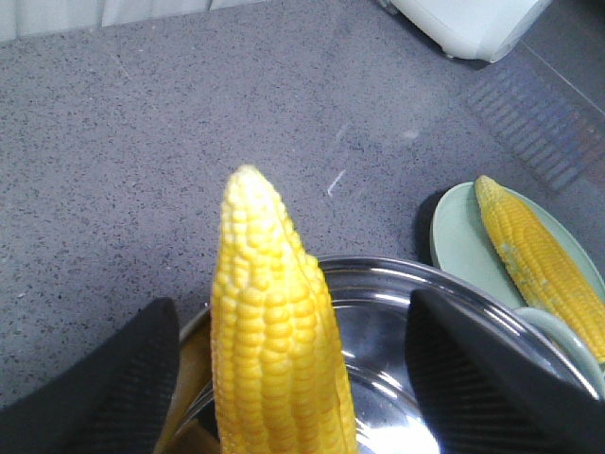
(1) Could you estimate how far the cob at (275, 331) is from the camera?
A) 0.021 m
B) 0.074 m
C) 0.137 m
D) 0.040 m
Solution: C
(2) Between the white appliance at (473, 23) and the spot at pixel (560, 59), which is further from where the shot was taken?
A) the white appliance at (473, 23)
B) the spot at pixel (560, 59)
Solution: B
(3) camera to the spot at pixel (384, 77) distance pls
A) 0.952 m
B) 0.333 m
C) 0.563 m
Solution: C
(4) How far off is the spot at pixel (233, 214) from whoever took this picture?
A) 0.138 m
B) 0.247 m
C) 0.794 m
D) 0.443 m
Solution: A
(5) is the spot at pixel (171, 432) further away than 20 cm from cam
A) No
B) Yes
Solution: A
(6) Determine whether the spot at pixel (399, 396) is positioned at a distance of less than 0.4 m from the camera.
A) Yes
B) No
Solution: A
